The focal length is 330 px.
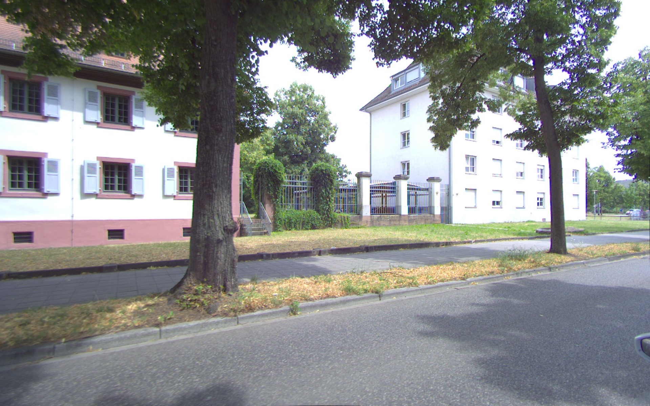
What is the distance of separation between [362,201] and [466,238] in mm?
9252

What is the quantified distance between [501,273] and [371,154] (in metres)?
28.5

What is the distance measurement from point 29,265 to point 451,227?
61.0ft

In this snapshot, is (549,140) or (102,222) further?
(102,222)

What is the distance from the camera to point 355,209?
73.1ft

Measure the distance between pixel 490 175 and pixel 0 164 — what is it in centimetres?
3187

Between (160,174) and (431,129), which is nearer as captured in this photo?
(431,129)

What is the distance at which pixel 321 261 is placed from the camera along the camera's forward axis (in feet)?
27.3

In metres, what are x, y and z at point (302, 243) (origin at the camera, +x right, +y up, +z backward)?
(-0.87, -1.27, -11.58)

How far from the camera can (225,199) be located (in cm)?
488

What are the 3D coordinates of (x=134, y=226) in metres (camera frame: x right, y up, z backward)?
(-8.81, -0.93, -15.19)

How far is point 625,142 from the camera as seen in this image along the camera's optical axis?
52.8ft

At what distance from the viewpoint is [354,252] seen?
32.6ft

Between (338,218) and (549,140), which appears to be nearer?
(549,140)

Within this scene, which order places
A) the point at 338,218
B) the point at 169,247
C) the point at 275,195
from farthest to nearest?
the point at 338,218 → the point at 275,195 → the point at 169,247

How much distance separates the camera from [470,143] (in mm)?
28185

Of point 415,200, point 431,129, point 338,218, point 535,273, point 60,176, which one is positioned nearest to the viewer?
point 535,273

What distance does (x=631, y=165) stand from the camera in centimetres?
1635

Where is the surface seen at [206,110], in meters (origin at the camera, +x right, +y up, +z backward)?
(-1.76, 1.34, -4.86)

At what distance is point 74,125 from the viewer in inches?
555

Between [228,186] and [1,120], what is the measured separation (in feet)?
46.0

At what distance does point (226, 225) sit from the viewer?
484 centimetres

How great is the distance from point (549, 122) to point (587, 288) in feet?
20.9
